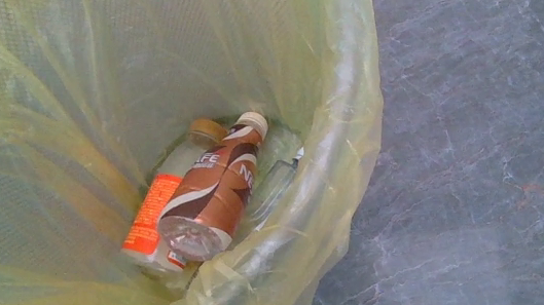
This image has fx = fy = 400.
Q: Give your best guess for how wide the bottle located at (201, 216) is.
A: 5.4cm
Q: Which is nearer to the camera, would you say: the cap located at (251, 118) or the bag located at (118, 39)?
A: The bag
Q: What is the depth value of the bottle located at (201, 216)?
A: 30.3cm
